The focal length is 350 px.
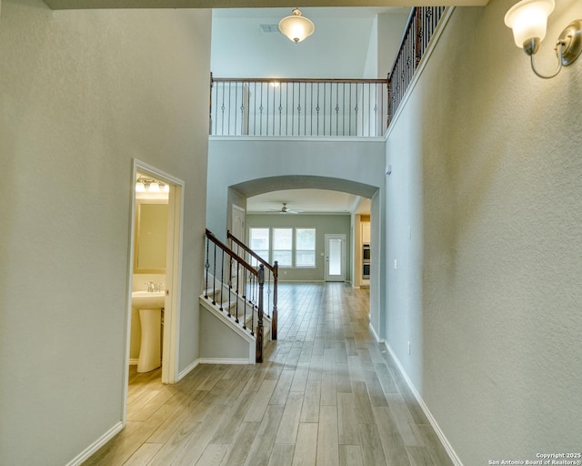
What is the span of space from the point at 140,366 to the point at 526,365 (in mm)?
3600

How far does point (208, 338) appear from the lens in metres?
4.08

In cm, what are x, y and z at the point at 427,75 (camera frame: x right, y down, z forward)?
(114, -132, 291)

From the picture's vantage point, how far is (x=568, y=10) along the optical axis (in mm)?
1177

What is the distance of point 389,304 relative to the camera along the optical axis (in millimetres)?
4707

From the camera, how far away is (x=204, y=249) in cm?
425

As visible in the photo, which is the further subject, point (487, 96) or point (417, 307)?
point (417, 307)

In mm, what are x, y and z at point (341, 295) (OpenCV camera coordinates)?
(1459, 1801, 10078)

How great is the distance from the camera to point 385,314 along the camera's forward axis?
5.02 meters

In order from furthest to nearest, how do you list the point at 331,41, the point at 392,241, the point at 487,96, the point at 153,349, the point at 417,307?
the point at 331,41
the point at 392,241
the point at 153,349
the point at 417,307
the point at 487,96

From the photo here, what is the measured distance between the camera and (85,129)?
2131 mm

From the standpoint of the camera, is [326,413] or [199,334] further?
[199,334]

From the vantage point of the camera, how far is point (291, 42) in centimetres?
711

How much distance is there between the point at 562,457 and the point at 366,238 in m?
11.5

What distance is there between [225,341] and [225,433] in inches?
62.6

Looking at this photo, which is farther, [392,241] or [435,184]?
[392,241]

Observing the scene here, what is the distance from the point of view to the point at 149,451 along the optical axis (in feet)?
7.44

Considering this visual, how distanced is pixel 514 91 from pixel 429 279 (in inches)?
64.4

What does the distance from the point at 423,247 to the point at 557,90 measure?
74.0 inches

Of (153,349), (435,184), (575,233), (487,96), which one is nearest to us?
(575,233)

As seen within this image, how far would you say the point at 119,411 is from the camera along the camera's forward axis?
2.53 meters

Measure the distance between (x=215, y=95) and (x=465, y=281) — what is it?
6.05 m

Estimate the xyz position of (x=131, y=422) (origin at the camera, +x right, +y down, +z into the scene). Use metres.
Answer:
(-1.21, 1.44, 2.65)
